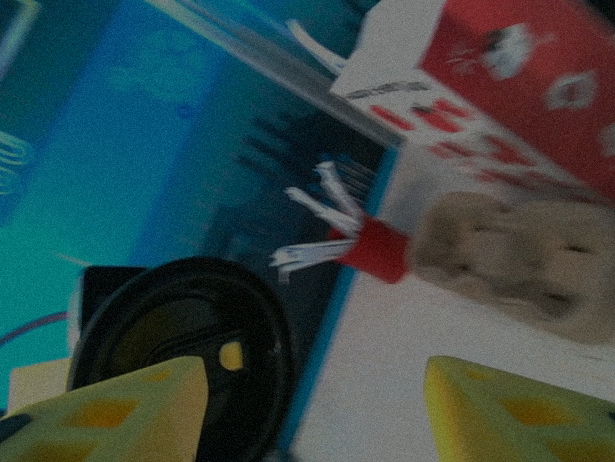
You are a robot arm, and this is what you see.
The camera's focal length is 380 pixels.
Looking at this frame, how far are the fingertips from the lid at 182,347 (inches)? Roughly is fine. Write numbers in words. Three inches
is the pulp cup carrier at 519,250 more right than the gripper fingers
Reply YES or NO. YES
